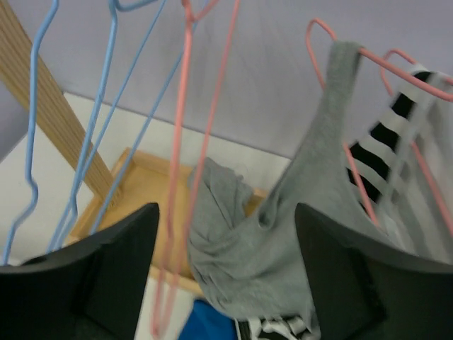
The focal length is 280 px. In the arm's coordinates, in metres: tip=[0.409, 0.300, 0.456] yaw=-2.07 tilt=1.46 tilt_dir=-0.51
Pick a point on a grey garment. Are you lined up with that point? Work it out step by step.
Grey garment: at (248, 263)
Spot straight below the gripper: (216, 309)
Error right in the image ≈ 0.055 m
Error up in the image ≈ 0.070 m
Image right, in the arm's axes = (cos(yaw), sin(yaw)) = (cos(-2.07), sin(-2.07)) = (-0.479, -0.878)
Image up, in the arm's axes = (-sin(yaw), cos(yaw)) = (0.878, -0.479)
Move = error right × image right + error up × image up = 0.055 × (-0.479, -0.878) + 0.070 × (0.878, -0.479) = (0.035, -0.082) m
Goal = tip + move = (0.409, 0.300) + (0.035, -0.082) = (0.444, 0.218) m
Distance to move = √(0.035² + (-0.082)²) = 0.089 m
Lined up (within 0.02 m)? 0.089 ≥ 0.02, so no
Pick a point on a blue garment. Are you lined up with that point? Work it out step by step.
Blue garment: at (205, 325)
Spot straight below the gripper: (216, 309)
Error right in the image ≈ -0.018 m
Error up in the image ≈ -0.022 m
Image right, in the arm's axes = (cos(yaw), sin(yaw)) = (cos(-2.07), sin(-2.07)) = (-0.479, -0.878)
Image up, in the arm's axes = (-sin(yaw), cos(yaw)) = (0.878, -0.479)
Move = error right × image right + error up × image up = -0.018 × (-0.479, -0.878) + (-0.022) × (0.878, -0.479) = (-0.011, 0.026) m
Goal = tip + move = (0.409, 0.300) + (-0.011, 0.026) = (0.398, 0.326) m
Distance to move = √((-0.011)² + 0.026²) = 0.028 m
Lined up (within 0.02 m)? 0.028 ≥ 0.02, so no
